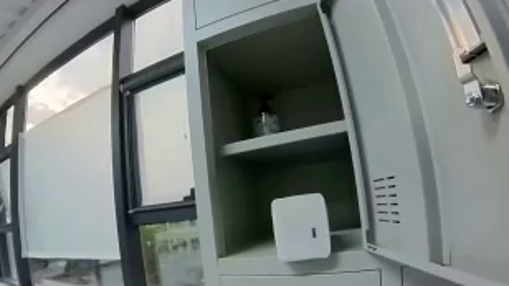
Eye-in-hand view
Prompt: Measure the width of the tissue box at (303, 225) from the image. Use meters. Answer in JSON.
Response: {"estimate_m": 0.076}

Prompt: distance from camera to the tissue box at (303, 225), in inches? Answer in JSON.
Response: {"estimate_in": 13.3}

